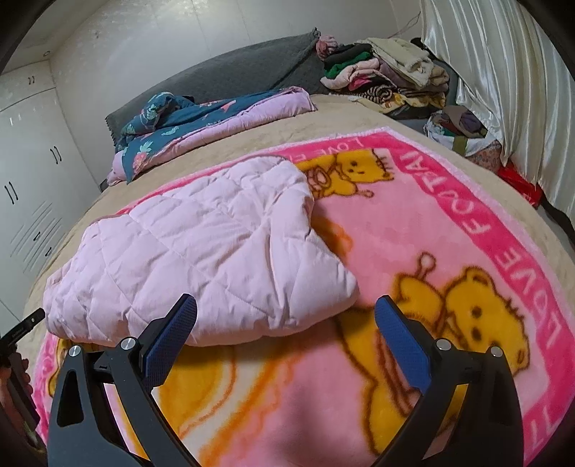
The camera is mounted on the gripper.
which is deeper the spot at x=345, y=65 or the spot at x=237, y=236

The spot at x=345, y=65.

Which one is farther, camera-wise: the spot at x=319, y=226 or the spot at x=427, y=311?

The spot at x=319, y=226.

What's the distance from my viewpoint to the spot at x=455, y=227? Roughly is fine.

0.24 metres.

how far apart the spot at x=276, y=139 and the spot at x=427, y=311
Roughly is fine.

0.75 metres.

Compare the spot at x=231, y=341 with the spot at x=276, y=139: which one is closer to the camera?

The spot at x=231, y=341.

